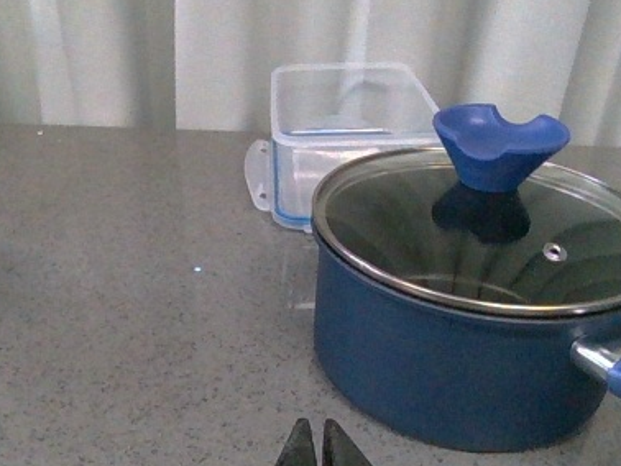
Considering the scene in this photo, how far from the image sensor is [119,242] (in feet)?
1.558

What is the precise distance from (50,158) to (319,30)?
291mm

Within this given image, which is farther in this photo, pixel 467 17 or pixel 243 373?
pixel 467 17

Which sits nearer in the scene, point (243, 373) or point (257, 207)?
point (243, 373)

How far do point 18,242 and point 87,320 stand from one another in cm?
12.6

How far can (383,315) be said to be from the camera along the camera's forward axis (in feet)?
0.939

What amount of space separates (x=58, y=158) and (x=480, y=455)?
18.91 inches

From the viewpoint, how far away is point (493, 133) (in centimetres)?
32.1

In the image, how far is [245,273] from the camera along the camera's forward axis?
0.444 metres

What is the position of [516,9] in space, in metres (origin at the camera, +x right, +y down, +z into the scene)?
(0.191, -0.208, 0.651)

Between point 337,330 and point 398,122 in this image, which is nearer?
point 337,330

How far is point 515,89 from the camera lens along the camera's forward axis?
0.688 m

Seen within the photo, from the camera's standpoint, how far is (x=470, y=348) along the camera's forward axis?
0.273 m

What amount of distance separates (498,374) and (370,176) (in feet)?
0.442

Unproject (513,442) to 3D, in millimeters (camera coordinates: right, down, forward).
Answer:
(93, 97, 303)

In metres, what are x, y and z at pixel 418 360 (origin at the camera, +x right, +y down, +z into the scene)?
(0.046, 0.056, 0.286)

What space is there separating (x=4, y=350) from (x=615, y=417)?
33.0 cm

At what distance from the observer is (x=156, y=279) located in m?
0.430

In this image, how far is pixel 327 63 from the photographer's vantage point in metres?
0.678

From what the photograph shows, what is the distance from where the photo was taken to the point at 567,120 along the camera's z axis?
2.395 feet

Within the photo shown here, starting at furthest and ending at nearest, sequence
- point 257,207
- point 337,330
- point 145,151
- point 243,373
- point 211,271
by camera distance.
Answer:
point 145,151 → point 257,207 → point 211,271 → point 243,373 → point 337,330

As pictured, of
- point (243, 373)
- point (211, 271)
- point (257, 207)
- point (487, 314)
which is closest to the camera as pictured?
point (487, 314)

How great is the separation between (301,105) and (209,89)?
0.096 metres
